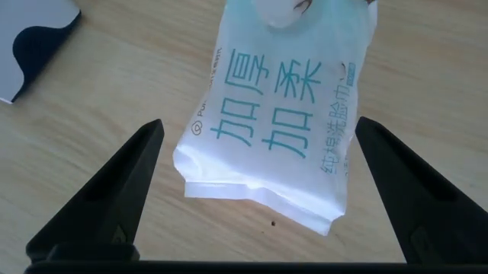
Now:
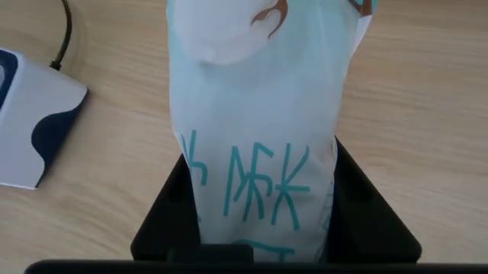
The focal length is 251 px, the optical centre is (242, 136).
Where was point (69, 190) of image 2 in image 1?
[48, 111]
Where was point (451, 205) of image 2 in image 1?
hidden
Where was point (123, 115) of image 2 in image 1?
[116, 44]
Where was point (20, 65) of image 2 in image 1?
out of view
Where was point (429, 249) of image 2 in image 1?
hidden
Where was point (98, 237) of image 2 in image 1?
[74, 160]
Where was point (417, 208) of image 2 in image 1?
hidden
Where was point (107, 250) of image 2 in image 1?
[82, 173]
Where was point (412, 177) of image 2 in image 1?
hidden
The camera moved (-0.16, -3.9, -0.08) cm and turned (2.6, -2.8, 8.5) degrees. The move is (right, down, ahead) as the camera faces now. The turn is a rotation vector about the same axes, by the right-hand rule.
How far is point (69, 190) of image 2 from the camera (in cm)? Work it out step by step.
Same point in image 1: (48, 111)
Lens distortion: small
Corrected for the turn = (48, 111) rotated by (-2.6, 2.8, -8.5) degrees = (66, 150)
Parallax in y = 150 - 190 = -40 px
Pixels from centre = 150 - 136 = 14 px
Depth = (focal length * move down - pixels from centre * move ahead) / parallax = (251 * (-3.9) - 14 * (-0.08)) / (-40) = (-978.9 - (-1.12)) / (-40) = -977.78 / (-40) = 24.4 cm
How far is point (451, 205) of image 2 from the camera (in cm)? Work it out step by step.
Same point in image 1: hidden, so can't triangulate
Estimated depth ~ 18.1 cm
